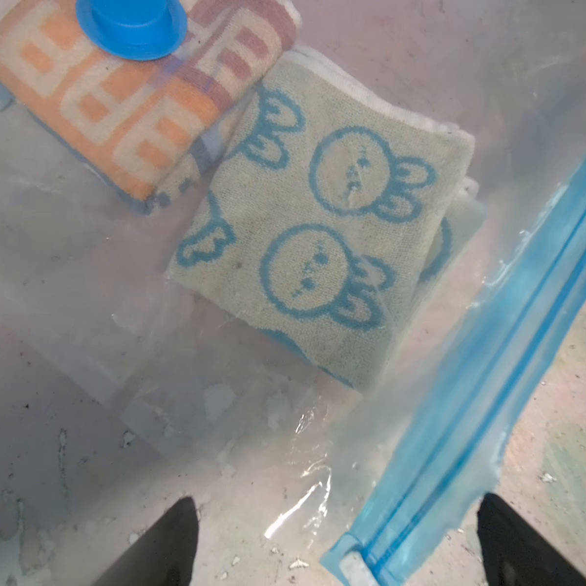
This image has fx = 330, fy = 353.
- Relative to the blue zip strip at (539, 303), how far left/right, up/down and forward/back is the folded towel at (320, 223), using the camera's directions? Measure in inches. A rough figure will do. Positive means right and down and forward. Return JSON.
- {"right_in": -5, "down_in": -2, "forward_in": 0}
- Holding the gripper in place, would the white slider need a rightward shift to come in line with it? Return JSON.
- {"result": false}
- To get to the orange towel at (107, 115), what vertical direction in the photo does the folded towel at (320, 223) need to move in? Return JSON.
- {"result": "up"}
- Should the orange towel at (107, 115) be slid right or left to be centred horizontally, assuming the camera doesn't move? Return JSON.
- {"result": "right"}
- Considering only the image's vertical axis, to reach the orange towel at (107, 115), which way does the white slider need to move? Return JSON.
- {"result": "up"}
